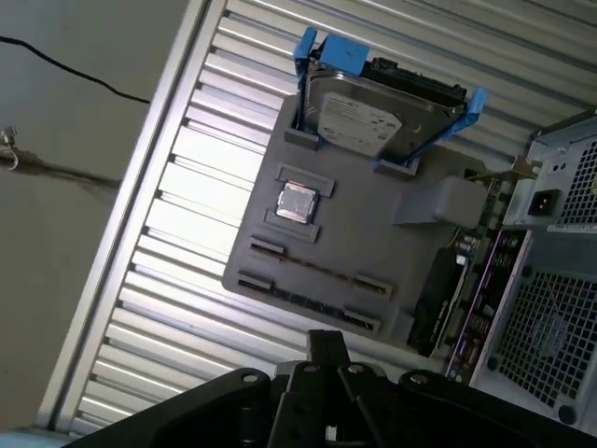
- Test: the small square chip at column 297, row 200 width greater than 0.02 metres?
= Yep
